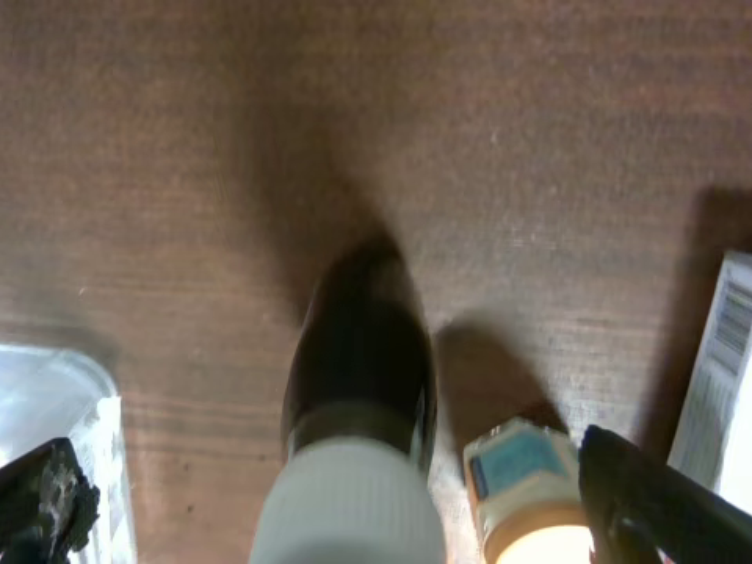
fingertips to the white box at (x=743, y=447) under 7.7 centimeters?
No.
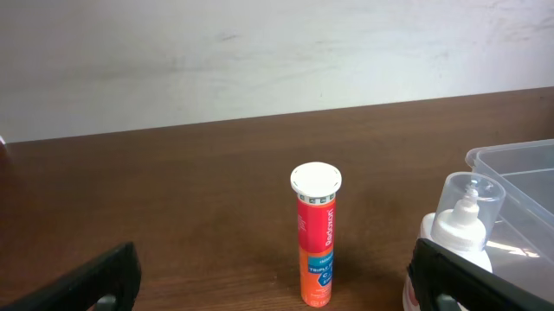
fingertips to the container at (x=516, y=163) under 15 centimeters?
No.
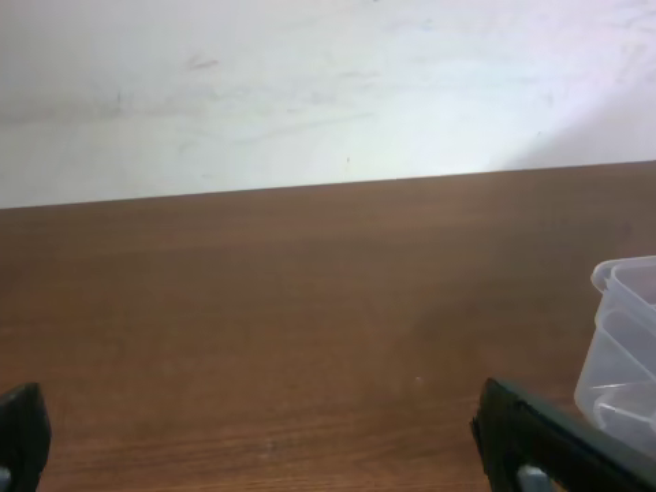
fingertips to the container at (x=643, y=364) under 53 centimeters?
Yes.
